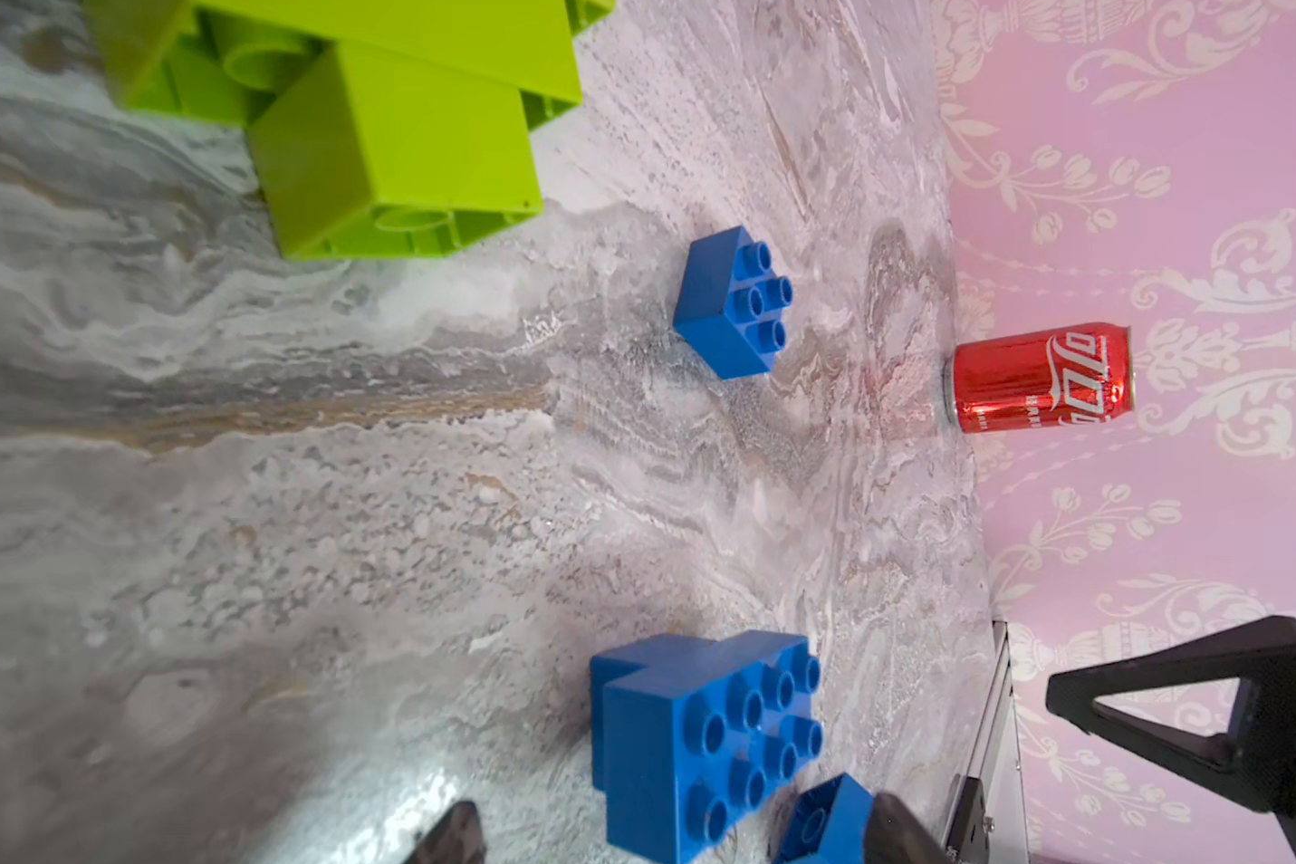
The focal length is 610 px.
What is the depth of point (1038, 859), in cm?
70.3
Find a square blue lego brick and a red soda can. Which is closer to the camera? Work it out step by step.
Square blue lego brick: pixel (734, 295), depth ≈ 18.3 cm
Red soda can: pixel (1042, 379), depth ≈ 42.2 cm
Depths: 18.3 < 42.2
Answer: square blue lego brick
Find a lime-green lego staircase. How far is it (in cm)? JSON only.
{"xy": [390, 62], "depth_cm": 8.5}
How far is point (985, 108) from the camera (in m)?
0.54
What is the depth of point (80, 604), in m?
0.08
